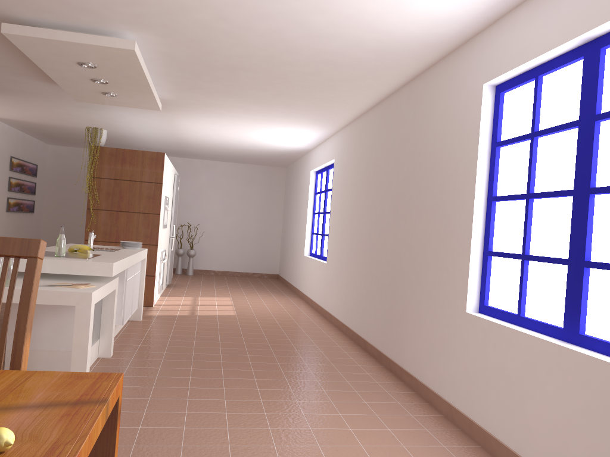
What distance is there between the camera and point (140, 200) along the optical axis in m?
6.77

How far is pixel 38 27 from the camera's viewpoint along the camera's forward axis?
3.92 metres

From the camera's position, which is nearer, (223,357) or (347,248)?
(223,357)

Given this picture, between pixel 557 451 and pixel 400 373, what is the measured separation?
6.30ft

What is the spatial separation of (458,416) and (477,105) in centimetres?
196

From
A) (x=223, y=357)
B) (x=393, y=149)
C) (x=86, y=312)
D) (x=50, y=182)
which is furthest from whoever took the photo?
(x=50, y=182)

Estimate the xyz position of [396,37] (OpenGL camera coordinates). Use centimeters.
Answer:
(62, 130, -359)

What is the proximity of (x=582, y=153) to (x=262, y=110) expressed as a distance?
167 inches

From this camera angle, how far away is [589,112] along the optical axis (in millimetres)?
2468

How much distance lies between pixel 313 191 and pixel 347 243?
2844 mm

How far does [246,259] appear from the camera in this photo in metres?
11.7

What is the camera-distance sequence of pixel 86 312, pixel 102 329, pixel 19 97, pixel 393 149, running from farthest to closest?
pixel 19 97 → pixel 393 149 → pixel 102 329 → pixel 86 312

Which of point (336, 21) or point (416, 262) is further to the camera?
point (416, 262)

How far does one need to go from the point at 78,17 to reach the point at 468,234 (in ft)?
9.93

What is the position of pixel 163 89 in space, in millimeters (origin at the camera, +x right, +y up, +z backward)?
(-1480, 1455, -5525)

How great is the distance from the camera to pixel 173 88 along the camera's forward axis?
214 inches

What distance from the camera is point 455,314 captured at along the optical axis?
3.44 meters

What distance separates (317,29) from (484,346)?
7.52ft

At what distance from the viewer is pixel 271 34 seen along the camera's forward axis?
12.1 ft

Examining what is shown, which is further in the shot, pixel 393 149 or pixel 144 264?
pixel 144 264

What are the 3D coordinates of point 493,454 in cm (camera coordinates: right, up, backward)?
(102, -123, -286)

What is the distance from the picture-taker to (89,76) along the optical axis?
4.69 metres

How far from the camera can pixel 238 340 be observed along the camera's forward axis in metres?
5.23
